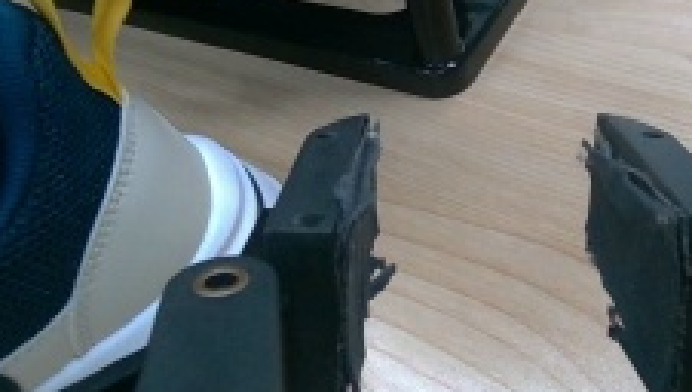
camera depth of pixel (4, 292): 5.7in.
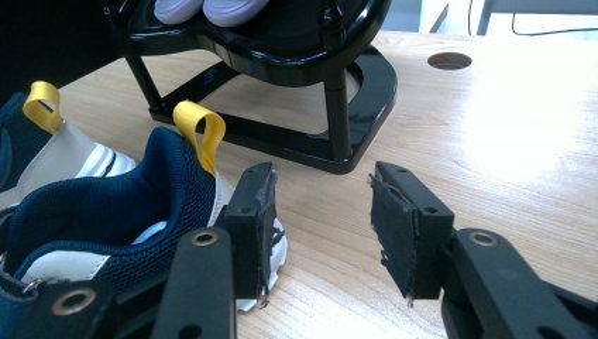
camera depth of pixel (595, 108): 10.7in.
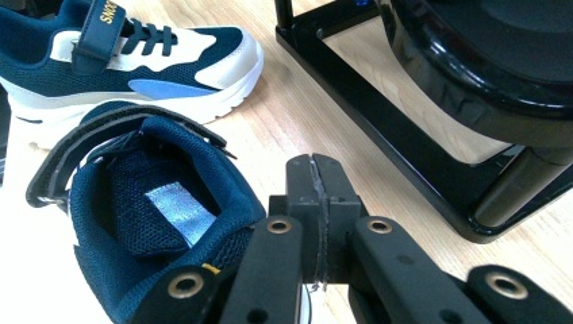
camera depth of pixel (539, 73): 3.9in.
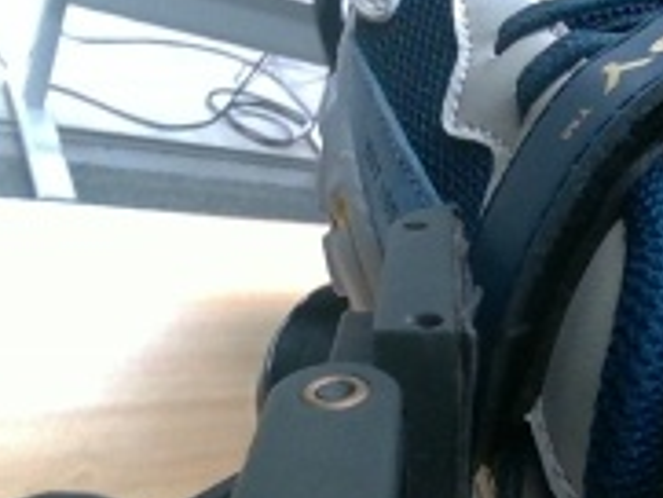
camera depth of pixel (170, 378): 16.6in.
